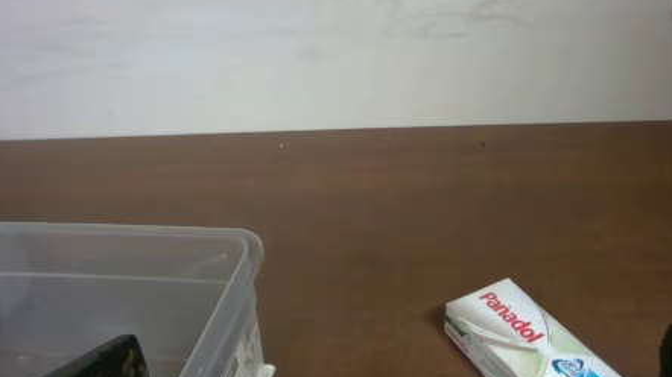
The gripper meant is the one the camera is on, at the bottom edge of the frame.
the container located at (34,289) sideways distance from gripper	20.8 cm to the left
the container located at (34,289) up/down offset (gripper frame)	10.8 cm down
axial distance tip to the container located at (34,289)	16.3 cm
